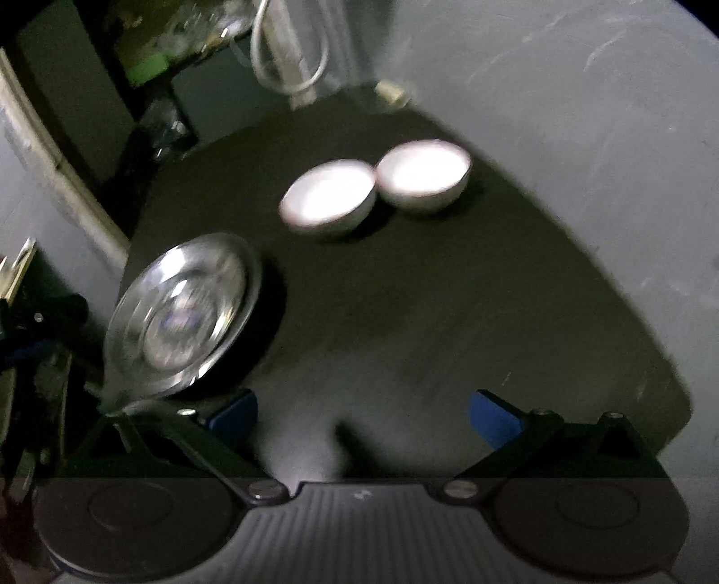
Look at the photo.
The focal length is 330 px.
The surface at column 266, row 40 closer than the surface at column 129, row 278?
Nope
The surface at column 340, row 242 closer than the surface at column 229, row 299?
Nope
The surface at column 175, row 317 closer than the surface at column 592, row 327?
Nope
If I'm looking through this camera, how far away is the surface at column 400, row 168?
Approximately 28.6 cm
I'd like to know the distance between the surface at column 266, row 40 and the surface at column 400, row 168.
Approximately 71.4 cm
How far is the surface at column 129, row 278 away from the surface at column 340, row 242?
Approximately 28.5 cm
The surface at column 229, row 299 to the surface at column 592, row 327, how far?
Approximately 27.4 cm
